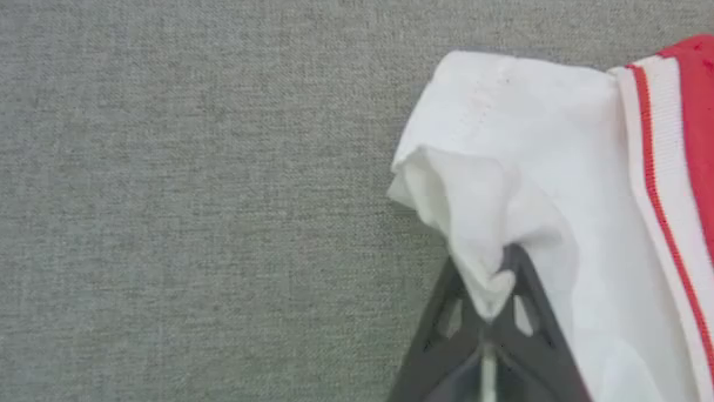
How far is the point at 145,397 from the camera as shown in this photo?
0.517 feet

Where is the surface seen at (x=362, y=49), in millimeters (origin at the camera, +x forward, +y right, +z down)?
(178, 2, -46)

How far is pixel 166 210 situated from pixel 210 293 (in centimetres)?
2.7

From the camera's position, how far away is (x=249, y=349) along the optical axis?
15.8 cm

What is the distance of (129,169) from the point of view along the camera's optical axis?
17.4 cm

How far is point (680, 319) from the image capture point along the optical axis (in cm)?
13.3

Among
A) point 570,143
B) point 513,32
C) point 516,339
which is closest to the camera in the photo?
point 516,339

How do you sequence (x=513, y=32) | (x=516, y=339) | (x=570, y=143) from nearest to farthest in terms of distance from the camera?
(x=516, y=339) → (x=570, y=143) → (x=513, y=32)

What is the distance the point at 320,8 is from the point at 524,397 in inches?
5.67

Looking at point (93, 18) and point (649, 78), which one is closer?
point (649, 78)

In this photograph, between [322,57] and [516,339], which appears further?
[322,57]

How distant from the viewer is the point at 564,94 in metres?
0.152

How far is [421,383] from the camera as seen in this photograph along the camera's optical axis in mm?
74

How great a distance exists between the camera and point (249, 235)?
0.166 metres

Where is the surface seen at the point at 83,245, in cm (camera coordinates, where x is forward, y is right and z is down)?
(16.9, -7.3, 1.2)

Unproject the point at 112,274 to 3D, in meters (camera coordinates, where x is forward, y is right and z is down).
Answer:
(0.166, -0.065, 0.020)

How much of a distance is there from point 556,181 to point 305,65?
0.082 m

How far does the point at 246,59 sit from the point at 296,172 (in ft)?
0.126

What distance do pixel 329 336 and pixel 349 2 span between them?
101 mm

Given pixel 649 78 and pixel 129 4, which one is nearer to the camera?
pixel 649 78

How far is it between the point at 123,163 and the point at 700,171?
163 millimetres

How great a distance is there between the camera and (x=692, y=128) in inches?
5.99

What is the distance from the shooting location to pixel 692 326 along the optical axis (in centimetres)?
13.1
